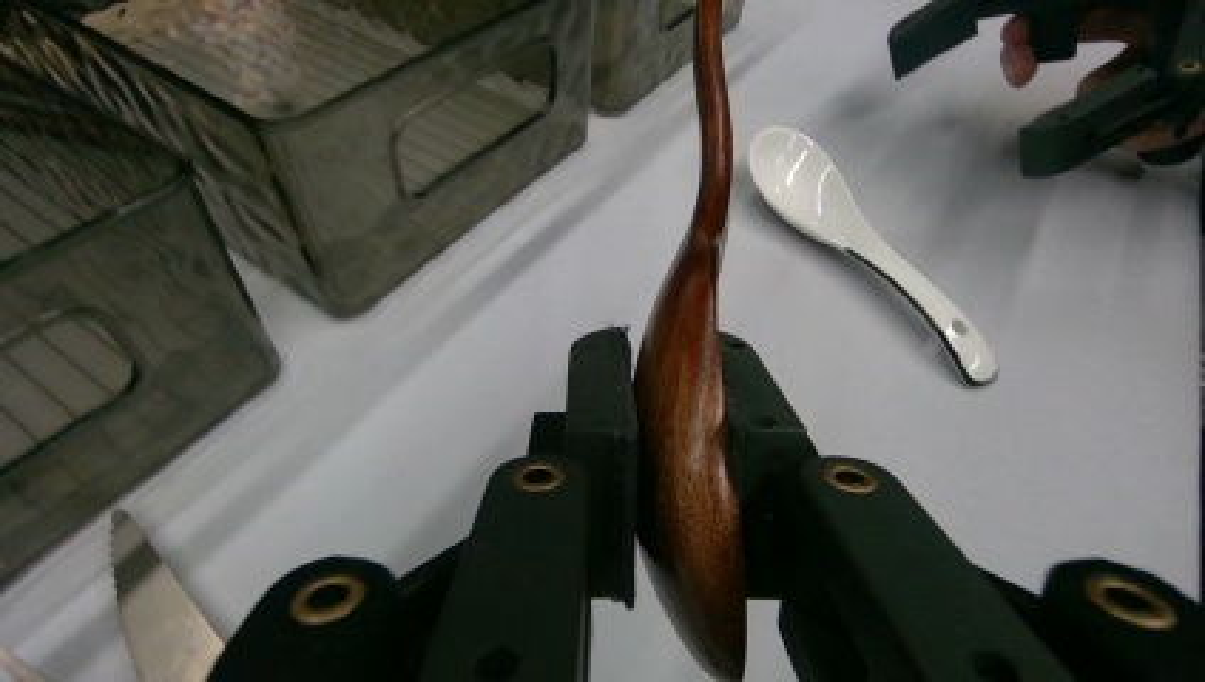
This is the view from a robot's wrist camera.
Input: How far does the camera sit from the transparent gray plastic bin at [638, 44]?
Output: About 293 mm
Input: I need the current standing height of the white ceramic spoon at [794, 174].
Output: About 21 mm
